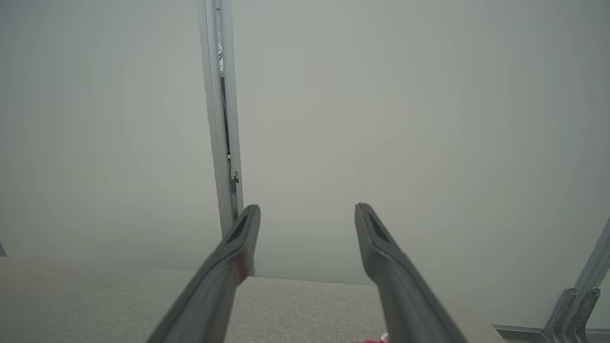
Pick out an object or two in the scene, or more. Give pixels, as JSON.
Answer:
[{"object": "garment", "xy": [371, 340]}]

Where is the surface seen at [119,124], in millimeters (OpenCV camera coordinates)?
(-513, -183, 649)

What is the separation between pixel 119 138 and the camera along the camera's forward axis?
2.172 ft

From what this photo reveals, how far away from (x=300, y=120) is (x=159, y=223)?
1.770 feet

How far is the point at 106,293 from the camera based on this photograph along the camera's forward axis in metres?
0.39

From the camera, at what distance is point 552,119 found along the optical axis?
19.55 inches

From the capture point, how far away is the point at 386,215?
62.4 centimetres

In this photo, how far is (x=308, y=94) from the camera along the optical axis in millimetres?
567

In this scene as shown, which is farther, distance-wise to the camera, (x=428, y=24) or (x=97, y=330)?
(x=428, y=24)

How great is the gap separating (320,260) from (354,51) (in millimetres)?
554

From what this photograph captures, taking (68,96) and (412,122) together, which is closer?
(412,122)

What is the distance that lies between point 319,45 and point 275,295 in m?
0.53

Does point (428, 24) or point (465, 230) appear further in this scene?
point (465, 230)

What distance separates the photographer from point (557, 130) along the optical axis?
50.0 cm

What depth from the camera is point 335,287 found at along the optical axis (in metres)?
0.44

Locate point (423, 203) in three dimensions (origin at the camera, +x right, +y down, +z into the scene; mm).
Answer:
(304, 33, 599)

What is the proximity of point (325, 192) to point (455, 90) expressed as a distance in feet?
1.24

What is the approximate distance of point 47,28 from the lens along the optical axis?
589 mm
